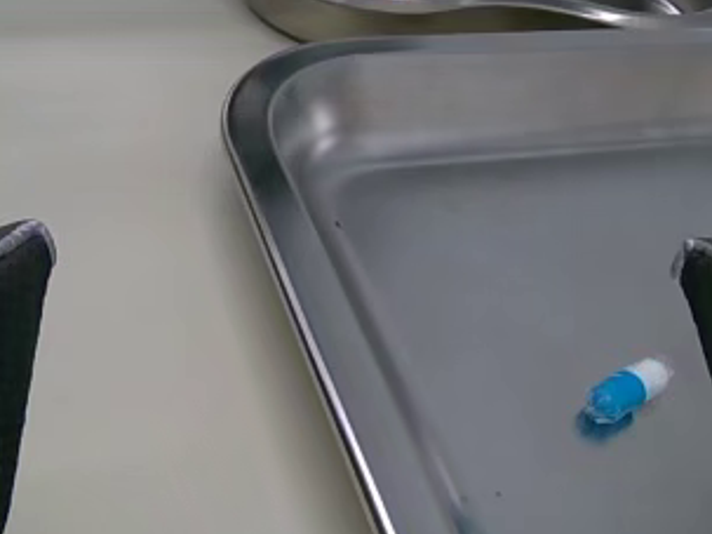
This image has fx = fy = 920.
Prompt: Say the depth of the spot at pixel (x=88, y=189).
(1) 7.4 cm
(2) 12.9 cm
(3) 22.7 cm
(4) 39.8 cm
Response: (3) 22.7 cm

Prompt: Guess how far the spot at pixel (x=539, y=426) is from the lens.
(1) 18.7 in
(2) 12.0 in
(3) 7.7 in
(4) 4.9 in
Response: (3) 7.7 in

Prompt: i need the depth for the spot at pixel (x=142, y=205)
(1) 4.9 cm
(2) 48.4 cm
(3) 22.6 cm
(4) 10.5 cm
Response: (3) 22.6 cm

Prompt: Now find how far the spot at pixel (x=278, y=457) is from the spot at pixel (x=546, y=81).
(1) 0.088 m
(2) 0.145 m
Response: (2) 0.145 m

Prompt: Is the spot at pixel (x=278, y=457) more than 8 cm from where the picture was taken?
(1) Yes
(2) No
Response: (1) Yes

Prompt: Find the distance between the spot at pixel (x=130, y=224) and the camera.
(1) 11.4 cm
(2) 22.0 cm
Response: (2) 22.0 cm

